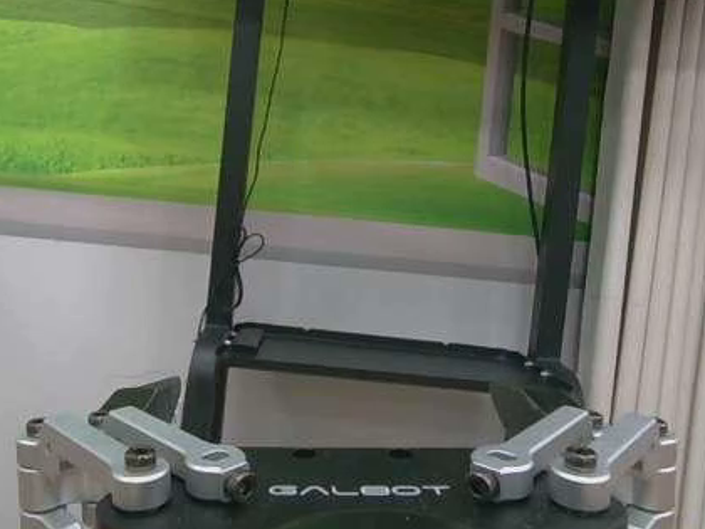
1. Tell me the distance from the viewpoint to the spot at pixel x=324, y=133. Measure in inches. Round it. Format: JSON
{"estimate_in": 45}
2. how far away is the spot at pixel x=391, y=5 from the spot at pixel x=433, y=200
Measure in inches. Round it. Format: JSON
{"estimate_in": 14}
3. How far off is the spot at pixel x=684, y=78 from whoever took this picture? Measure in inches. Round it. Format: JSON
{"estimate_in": 41}
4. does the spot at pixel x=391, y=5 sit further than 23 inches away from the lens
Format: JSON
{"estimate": true}
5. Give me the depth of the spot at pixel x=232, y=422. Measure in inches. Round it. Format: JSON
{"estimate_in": 46}
